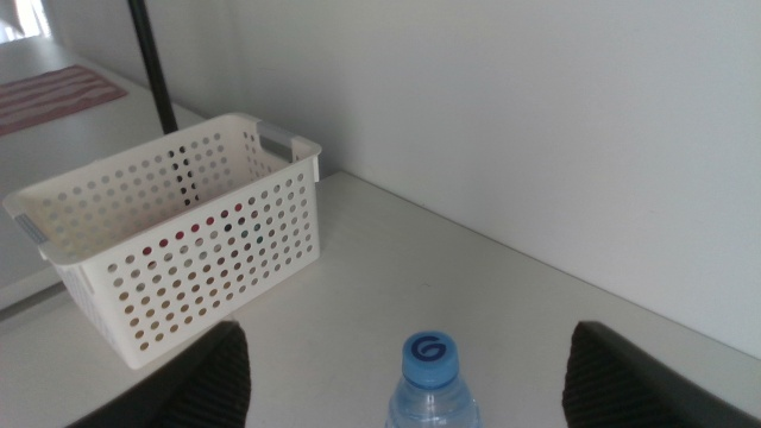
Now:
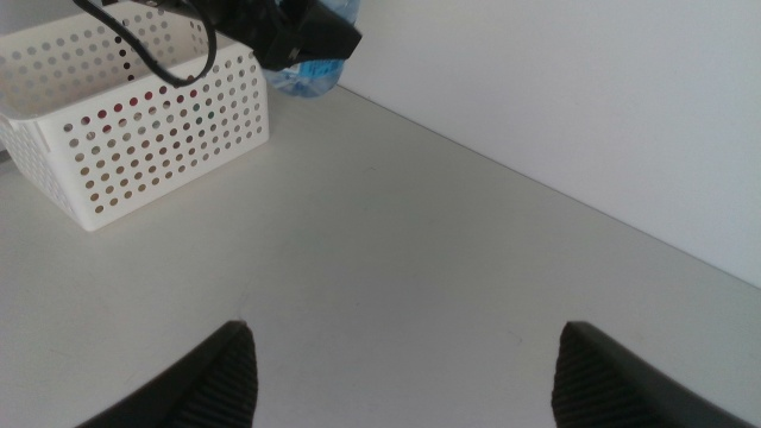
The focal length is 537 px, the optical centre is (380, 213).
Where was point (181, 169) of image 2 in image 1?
[229, 297]
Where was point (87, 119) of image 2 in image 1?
[132, 257]
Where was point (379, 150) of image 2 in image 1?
[436, 263]
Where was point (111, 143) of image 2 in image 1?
[156, 278]
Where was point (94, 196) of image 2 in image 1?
[139, 334]
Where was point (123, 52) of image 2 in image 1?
[179, 180]
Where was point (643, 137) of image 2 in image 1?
out of view
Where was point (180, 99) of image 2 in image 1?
[227, 227]
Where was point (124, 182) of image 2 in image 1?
[170, 316]
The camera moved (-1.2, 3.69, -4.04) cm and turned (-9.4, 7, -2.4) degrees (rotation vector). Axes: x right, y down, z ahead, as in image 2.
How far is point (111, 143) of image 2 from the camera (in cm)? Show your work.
In image 1: (156, 278)
Lens distortion: small
Corrected for the turn = (156, 278) rotated by (9.4, -7, 2.4) degrees = (75, 179)
Parallax in x = 75 − 111 = -36 px
Pixels from centre = 75 − 380 = -305 px
Depth = (focal length × move right − pixels from centre × move ahead) / parallax = (537 × (-1.2) − (-305) × (-4.04)) / (-36) = (-644.4 − 1232.2) / (-36) = -1876.6 / (-36) = 52.1 cm
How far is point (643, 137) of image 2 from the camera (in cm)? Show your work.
In image 1: out of view, so can't triangulate
Depth ≈ 53.8 cm
